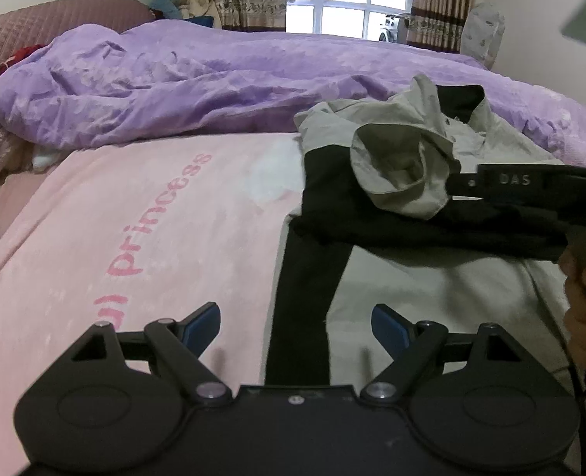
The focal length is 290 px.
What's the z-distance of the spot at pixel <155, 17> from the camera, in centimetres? 140.0 centimetres.
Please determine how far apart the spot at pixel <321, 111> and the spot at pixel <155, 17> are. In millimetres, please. 1987 millimetres.
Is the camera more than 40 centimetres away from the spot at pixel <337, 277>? Nope.
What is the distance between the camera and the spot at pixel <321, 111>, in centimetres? 34.2 centimetres.
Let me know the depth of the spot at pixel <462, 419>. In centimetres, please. 4.4 centimetres.
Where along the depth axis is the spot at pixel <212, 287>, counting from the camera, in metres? 0.208 metres.
